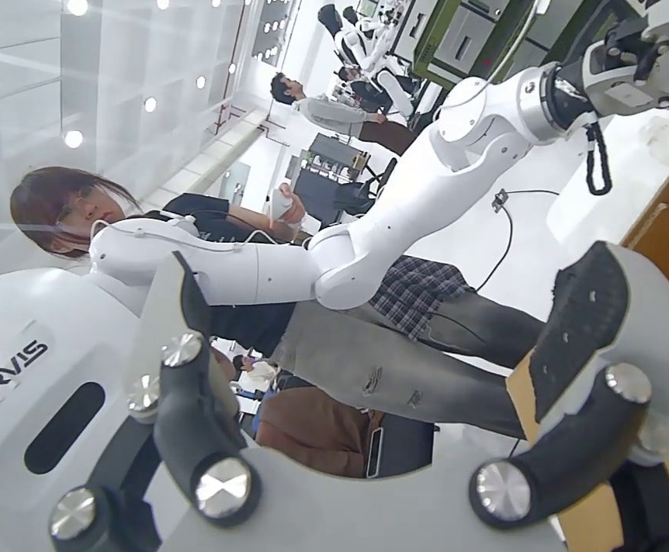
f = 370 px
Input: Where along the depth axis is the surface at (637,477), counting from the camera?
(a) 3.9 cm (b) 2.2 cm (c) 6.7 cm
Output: (c)
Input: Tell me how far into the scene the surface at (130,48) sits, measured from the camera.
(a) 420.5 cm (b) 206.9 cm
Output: (a)
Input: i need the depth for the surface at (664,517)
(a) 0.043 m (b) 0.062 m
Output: (b)
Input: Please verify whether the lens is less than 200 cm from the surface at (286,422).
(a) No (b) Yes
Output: (b)
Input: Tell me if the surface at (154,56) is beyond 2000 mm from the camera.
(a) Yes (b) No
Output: (a)
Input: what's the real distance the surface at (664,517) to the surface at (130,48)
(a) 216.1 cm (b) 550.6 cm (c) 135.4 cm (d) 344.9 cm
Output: (b)
